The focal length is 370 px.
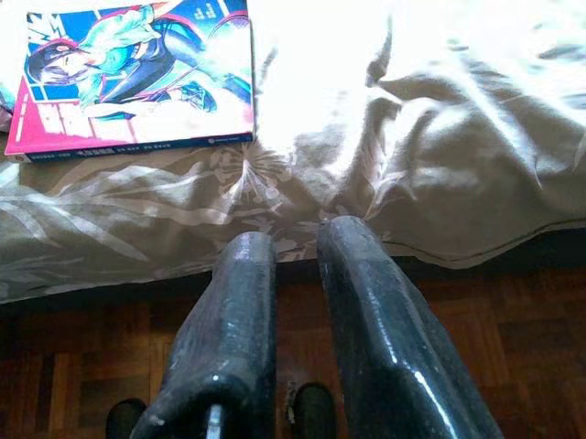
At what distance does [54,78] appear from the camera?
33.0 cm

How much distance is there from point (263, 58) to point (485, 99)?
7.94 inches

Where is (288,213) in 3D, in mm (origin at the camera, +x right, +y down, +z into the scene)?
(-1, -3, 349)

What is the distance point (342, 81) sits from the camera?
32.5 centimetres

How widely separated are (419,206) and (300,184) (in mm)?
119

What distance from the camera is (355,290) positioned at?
0.07 meters

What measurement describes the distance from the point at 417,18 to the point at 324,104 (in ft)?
0.40

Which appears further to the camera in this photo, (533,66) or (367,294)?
(533,66)

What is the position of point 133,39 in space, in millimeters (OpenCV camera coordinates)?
(-146, -166, 339)

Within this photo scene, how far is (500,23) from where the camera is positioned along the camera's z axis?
33.6cm

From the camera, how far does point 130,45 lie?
337 mm

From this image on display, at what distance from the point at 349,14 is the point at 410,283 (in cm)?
34.6

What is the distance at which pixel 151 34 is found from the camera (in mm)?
339

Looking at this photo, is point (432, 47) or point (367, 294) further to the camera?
point (432, 47)

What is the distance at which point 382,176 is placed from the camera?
0.33 meters

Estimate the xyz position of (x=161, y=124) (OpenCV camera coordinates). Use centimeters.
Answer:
(-11.0, -7.9, 31.3)

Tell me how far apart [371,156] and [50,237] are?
30.6 cm

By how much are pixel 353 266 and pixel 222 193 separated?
0.883 ft

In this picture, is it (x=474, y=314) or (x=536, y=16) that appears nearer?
(x=536, y=16)

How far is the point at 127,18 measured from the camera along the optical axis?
34.5 centimetres

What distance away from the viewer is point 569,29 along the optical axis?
33.1cm

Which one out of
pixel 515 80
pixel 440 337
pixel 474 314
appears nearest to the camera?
pixel 440 337

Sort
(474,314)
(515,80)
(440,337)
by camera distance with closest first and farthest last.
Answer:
(440,337)
(515,80)
(474,314)
